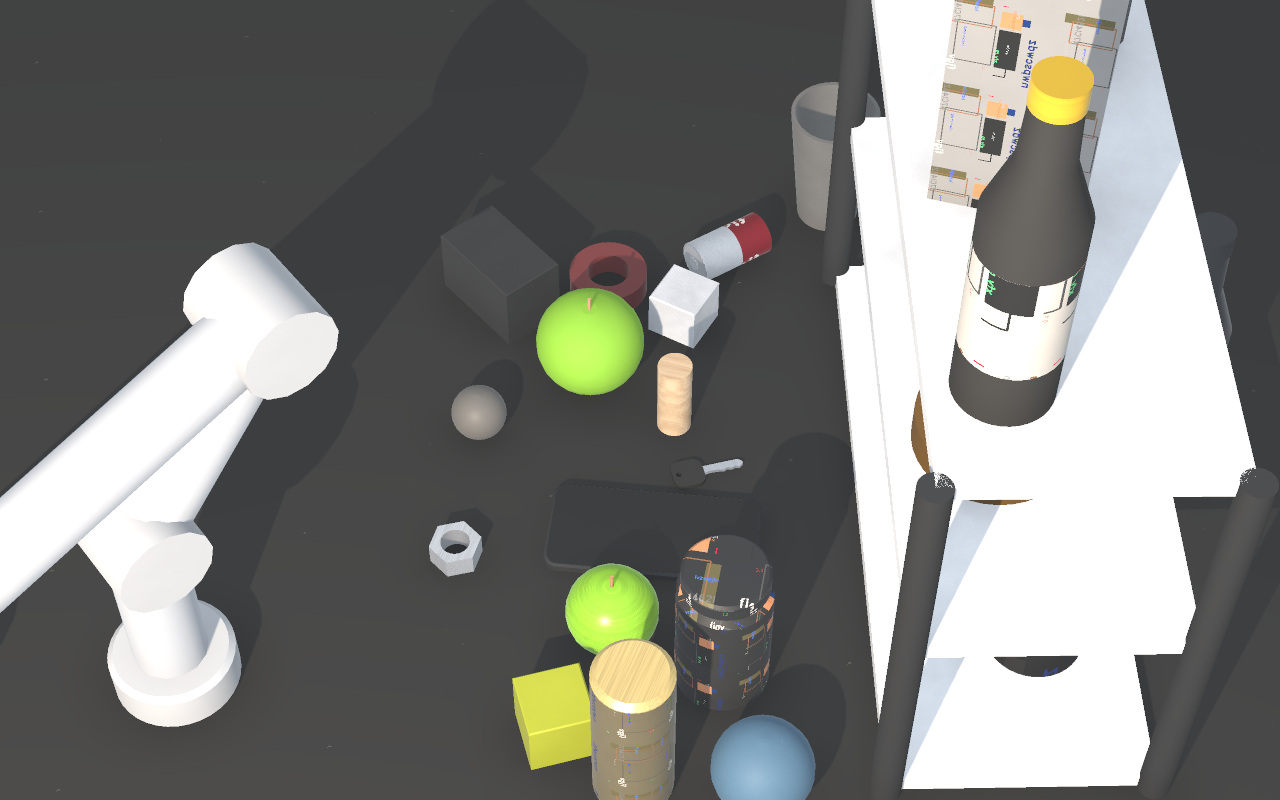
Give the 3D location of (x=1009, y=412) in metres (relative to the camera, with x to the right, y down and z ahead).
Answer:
(0.201, 0.007, 1.238)

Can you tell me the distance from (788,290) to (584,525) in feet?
0.903

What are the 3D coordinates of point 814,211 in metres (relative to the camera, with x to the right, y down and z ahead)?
(0.136, -0.147, 1.772)

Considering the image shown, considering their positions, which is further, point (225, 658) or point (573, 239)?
point (573, 239)

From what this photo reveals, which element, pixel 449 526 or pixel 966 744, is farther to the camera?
pixel 449 526

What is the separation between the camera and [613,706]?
4.466ft

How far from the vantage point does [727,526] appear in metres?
1.596

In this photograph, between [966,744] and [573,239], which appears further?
[573,239]

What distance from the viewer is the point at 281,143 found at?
1.848m

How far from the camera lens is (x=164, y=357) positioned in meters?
1.323

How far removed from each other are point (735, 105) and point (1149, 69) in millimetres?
510

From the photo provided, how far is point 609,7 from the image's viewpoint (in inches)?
76.90

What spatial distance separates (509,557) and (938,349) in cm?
42.5

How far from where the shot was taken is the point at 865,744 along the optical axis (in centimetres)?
149.5

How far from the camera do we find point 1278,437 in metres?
1.657

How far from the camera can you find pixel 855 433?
5.396 feet

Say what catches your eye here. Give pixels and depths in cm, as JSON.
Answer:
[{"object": "key", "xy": [698, 472], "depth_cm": 163.2}]

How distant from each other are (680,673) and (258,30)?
0.746 metres
